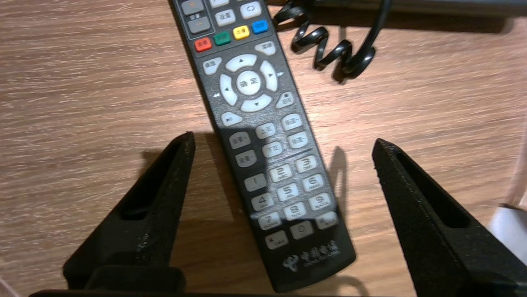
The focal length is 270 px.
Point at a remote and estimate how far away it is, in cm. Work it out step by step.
Pixel: (233, 46)
Edges: (222, 148), (307, 117)
Apparent size = sqrt((307 - 222)**2 + (148 - 117)**2) = 90 px
Actual size ~ 5.0 cm
Depth = focal length * actual size / apparent size = 270 * 5.0 / 90 = 15.0 cm
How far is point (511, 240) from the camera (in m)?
0.17
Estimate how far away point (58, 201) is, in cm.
14.7
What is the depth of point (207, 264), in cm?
15.7
